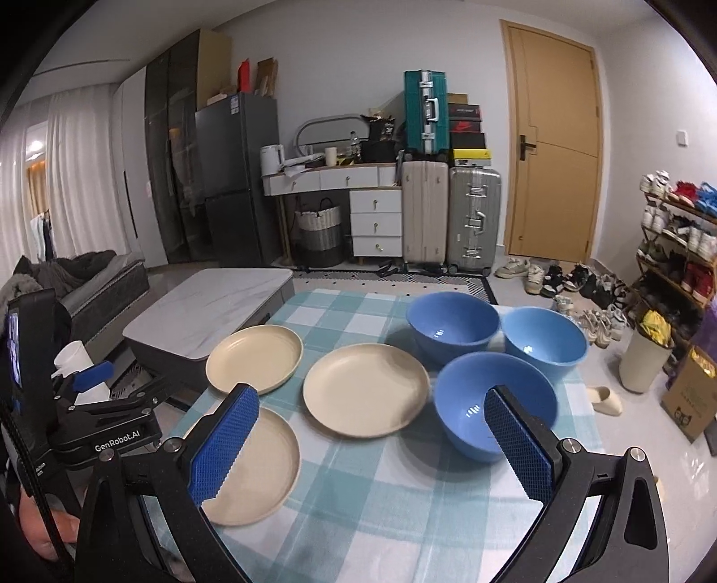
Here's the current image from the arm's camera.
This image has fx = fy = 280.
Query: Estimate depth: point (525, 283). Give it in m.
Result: Somewhere near 1.63 meters.
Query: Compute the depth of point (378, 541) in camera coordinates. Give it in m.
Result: The camera is 0.23 meters from point (378, 541).
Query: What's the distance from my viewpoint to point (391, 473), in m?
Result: Roughly 0.31 meters.
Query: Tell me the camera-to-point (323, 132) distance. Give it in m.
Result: I'd say 1.86 meters.
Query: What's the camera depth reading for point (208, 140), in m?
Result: I'd estimate 1.57 meters.
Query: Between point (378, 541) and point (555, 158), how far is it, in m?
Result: Looks like 2.57 meters.
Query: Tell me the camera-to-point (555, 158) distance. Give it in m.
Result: It's about 1.63 meters away.
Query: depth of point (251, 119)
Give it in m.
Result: I'd estimate 1.53 meters.
